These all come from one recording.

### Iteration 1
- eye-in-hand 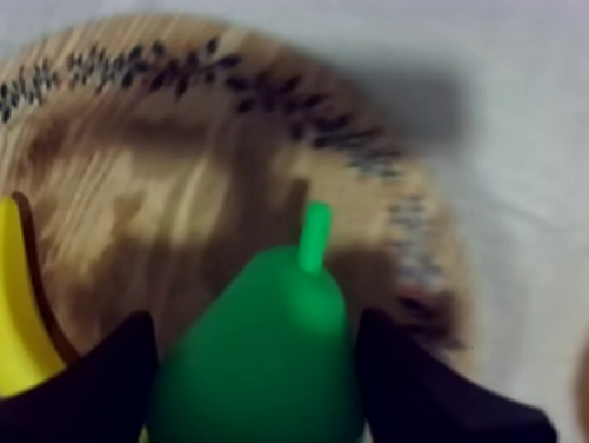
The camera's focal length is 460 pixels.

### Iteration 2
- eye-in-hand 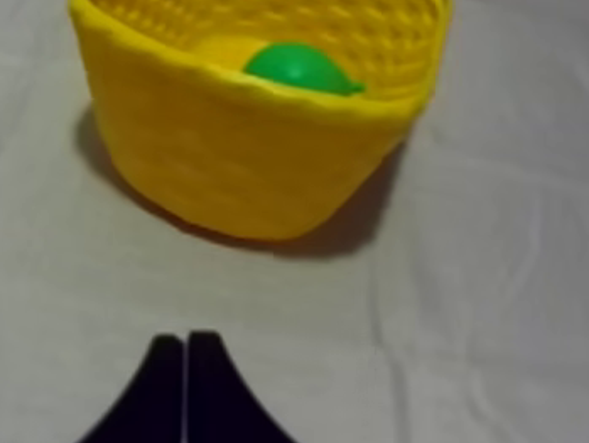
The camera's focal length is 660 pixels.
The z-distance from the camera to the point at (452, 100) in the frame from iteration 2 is 496 mm.
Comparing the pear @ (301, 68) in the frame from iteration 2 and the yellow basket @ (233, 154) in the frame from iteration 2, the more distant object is the pear.
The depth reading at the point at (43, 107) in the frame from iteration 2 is 381 mm.
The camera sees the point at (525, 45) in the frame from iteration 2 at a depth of 601 mm.
